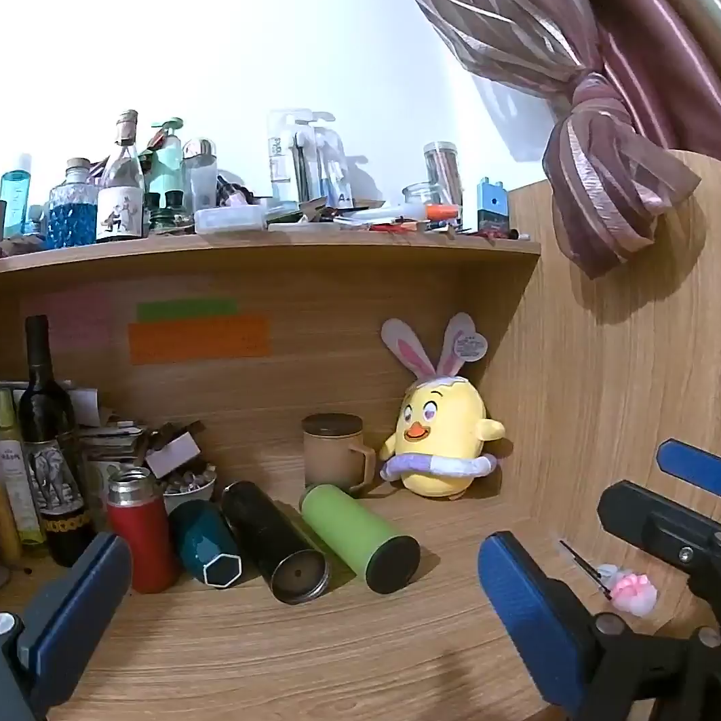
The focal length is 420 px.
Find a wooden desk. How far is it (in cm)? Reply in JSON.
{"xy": [306, 691], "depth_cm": 27.7}
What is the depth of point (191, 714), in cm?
24.8
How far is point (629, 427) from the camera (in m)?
0.344
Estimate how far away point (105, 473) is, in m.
0.487
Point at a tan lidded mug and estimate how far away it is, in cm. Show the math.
Location: (334, 450)
Endpoints: (303, 456), (374, 451)
Apparent size = sqrt((374 - 303)^2 + (456 - 451)^2) = 71 px
Real size ≈ 10.6 cm
Distance = focal length * real size / apparent size = 420 * 10.6 / 71 = 62.7 cm
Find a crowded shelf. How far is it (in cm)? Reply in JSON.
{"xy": [239, 247], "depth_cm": 37.7}
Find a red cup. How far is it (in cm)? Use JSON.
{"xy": [140, 535], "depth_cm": 38.1}
